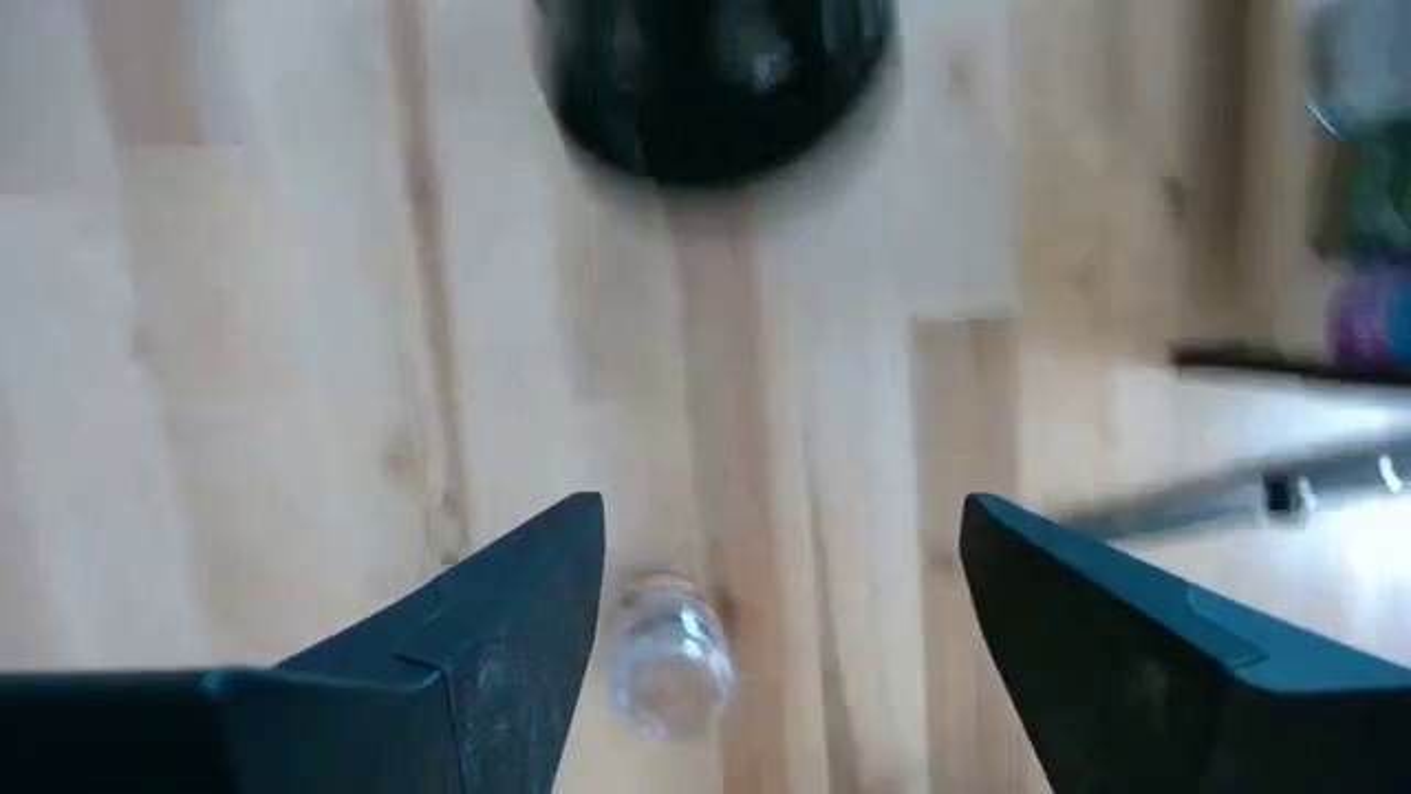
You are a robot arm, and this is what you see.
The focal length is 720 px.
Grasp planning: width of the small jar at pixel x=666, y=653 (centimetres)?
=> ~3.9 cm
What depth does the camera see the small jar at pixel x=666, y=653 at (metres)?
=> ~0.222 m
